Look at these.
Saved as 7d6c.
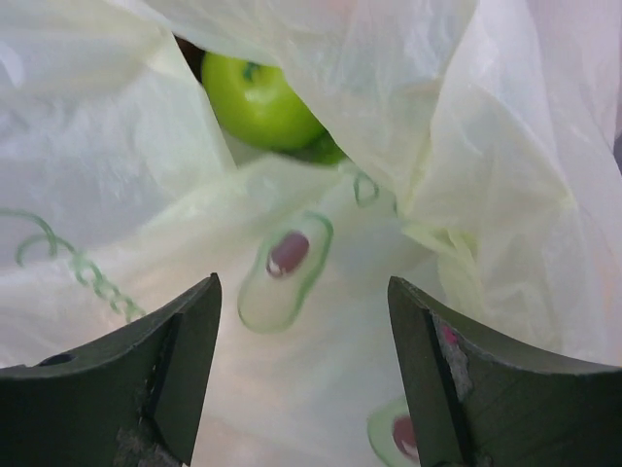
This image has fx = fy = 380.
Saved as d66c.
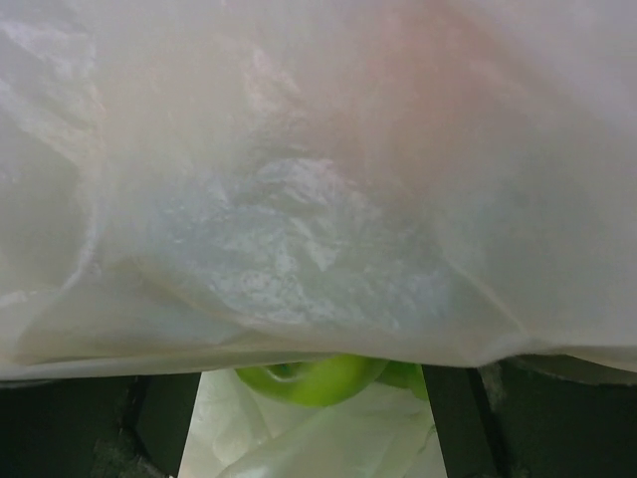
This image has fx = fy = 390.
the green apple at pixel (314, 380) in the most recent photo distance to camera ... 11.4 centimeters
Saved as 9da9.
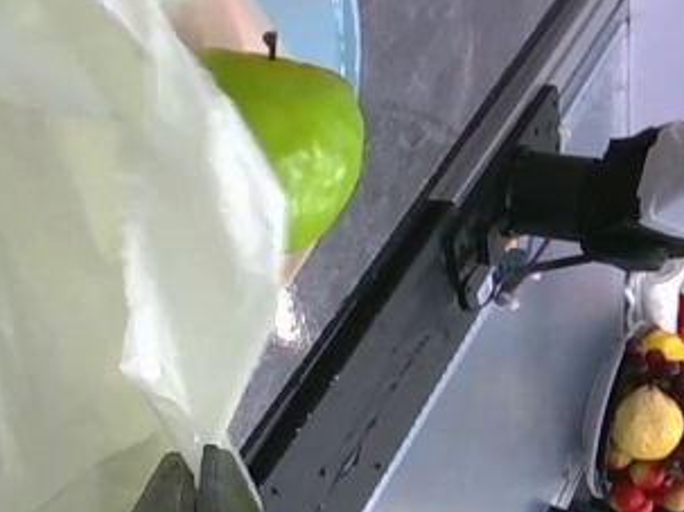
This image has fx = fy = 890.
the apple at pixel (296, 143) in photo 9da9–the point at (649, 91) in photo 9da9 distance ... 74.7 centimeters
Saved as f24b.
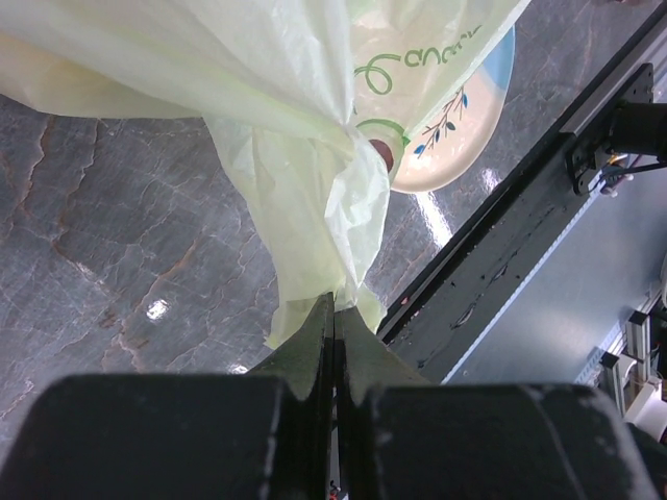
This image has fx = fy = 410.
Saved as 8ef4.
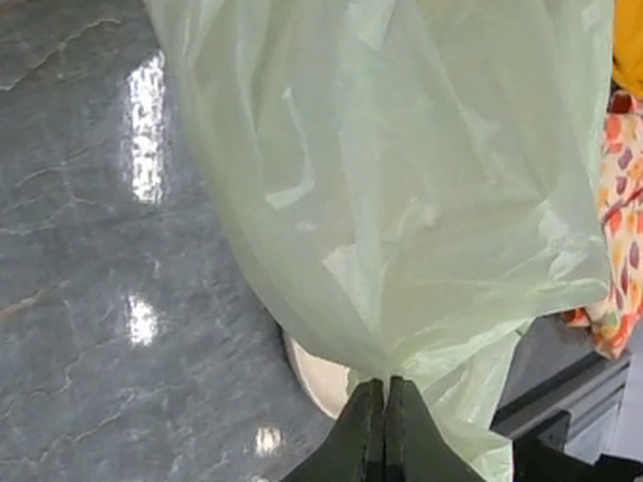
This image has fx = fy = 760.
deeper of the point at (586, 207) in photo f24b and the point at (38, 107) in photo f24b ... the point at (586, 207) in photo f24b
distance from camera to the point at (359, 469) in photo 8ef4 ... 9.6 centimeters
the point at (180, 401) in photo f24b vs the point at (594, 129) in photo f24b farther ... the point at (594, 129) in photo f24b
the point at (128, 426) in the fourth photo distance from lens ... 3.1 centimeters
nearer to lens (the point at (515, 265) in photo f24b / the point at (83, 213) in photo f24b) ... the point at (83, 213) in photo f24b
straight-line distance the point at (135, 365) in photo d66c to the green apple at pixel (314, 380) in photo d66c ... 5.0 centimeters
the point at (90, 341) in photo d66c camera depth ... 8.0 centimeters
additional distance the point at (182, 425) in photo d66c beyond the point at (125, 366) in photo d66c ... 3.3 centimeters
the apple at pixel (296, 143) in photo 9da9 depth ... 30.9 centimeters
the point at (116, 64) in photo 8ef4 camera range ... 29.4 centimeters
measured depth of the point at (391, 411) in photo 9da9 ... 60.4 centimeters
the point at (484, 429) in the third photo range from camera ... 77.7 centimeters
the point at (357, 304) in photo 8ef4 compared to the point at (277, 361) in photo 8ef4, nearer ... the point at (357, 304) in photo 8ef4
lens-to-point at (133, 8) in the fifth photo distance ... 29.5 centimeters
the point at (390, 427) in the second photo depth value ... 17.1 centimeters
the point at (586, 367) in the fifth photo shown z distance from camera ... 81.5 centimeters
